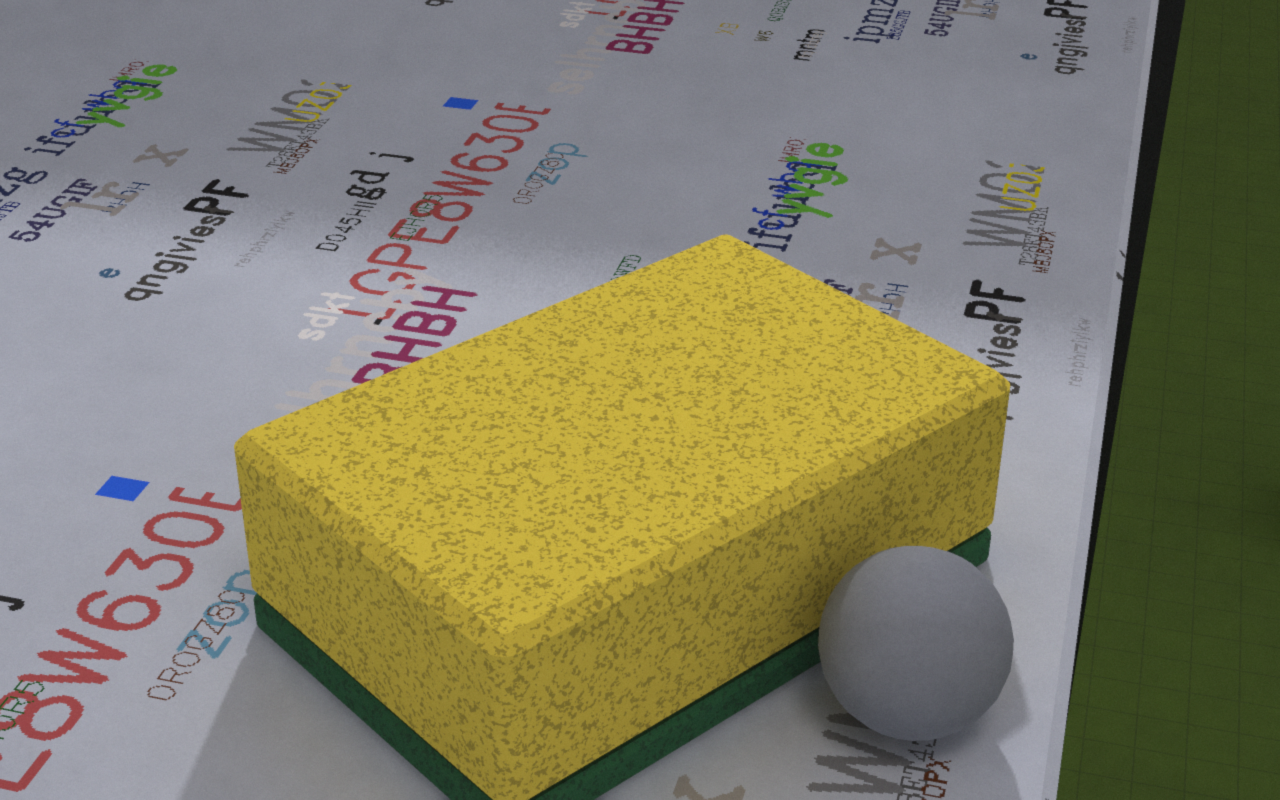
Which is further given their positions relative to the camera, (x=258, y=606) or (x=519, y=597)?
(x=258, y=606)

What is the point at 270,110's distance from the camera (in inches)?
17.63

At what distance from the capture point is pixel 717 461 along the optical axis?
10.41 inches

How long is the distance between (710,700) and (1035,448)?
0.303 ft

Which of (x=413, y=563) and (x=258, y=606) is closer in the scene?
(x=413, y=563)

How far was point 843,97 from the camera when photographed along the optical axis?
0.46 m

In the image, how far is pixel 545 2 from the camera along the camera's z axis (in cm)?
50.8

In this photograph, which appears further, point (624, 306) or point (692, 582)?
point (624, 306)

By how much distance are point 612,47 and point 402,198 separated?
0.315 ft

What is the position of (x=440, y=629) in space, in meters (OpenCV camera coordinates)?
(-0.025, 0.029, 0.240)

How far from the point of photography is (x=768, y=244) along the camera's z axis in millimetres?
393

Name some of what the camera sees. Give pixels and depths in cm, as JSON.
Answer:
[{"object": "ball", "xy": [916, 643], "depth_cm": 25.2}]

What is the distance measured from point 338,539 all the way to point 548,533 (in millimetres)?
28

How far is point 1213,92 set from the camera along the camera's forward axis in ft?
8.73

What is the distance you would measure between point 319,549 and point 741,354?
71mm

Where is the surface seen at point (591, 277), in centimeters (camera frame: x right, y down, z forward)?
(-1.0, -2.4, 38.0)

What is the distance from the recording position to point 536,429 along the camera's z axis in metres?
0.27

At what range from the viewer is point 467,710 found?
0.795 feet
